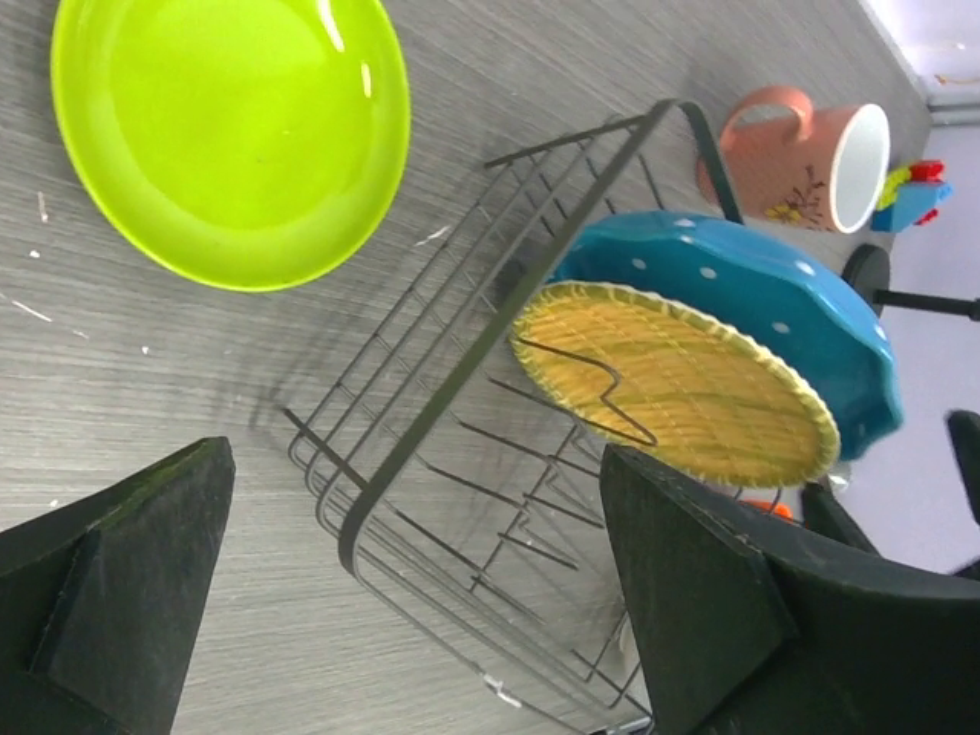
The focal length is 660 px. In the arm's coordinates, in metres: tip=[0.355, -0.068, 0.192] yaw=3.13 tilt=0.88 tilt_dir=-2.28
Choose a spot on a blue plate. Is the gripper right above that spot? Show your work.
Blue plate: at (694, 259)
Going straight down, the gripper lands at: (164, 334)
Gap right in the picture ≈ 0.196 m
Gap up in the picture ≈ 0.031 m
Picture right, in the arm's axes = (cos(yaw), sin(yaw)) = (cos(3.13), sin(3.13)) = (-1.000, 0.012)
Picture up, in the arm's axes = (-sin(yaw), cos(yaw)) = (-0.012, -1.000)
Move = gap right * picture right + gap up * picture up = 0.196 * (-1.000, 0.012) + 0.031 * (-0.012, -1.000) = (-0.196, -0.029) m
New position = tip + move = (0.355, -0.068) + (-0.196, -0.029) = (0.159, -0.097) m
Length of the move = sqrt((-0.196)^2 + (-0.029)^2) = 0.198 m
Lined up (within 0.02 m)? 0.198 >= 0.02, so no
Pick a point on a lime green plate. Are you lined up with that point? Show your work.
Lime green plate: at (233, 107)
Going straight down, the gripper lands at: (164, 334)
Gap right in the picture ≈ 0.034 m
Gap up in the picture ≈ 0.093 m
Picture right, in the arm's axes = (cos(yaw), sin(yaw)) = (cos(3.13), sin(3.13)) = (-1.000, 0.012)
Picture up, in the arm's axes = (-sin(yaw), cos(yaw)) = (-0.012, -1.000)
Move = gap right * picture right + gap up * picture up = 0.034 * (-1.000, 0.012) + 0.093 * (-0.012, -1.000) = (-0.035, -0.093) m
New position = tip + move = (0.355, -0.068) + (-0.035, -0.093) = (0.320, -0.161) m
Length of the move = sqrt((-0.035)^2 + (-0.093)^2) = 0.099 m
Lined up (within 0.02 m)? 0.099 >= 0.02, so no
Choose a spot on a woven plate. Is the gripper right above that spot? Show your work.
Woven plate: at (729, 409)
Going straight down, the gripper lands at: (164, 334)
Gap right in the picture ≈ 0.246 m
Gap up in the picture ≈ -0.049 m
Picture right, in the arm's axes = (cos(yaw), sin(yaw)) = (cos(3.13), sin(3.13)) = (-1.000, 0.012)
Picture up, in the arm's axes = (-sin(yaw), cos(yaw)) = (-0.012, -1.000)
Move = gap right * picture right + gap up * picture up = 0.246 * (-1.000, 0.012) + (-0.049) * (-0.012, -1.000) = (-0.245, 0.052) m
New position = tip + move = (0.355, -0.068) + (-0.245, 0.052) = (0.110, -0.016) m
Length of the move = sqrt((-0.245)^2 + 0.052^2) = 0.250 m
Lined up (within 0.02 m)? 0.250 >= 0.02, so no
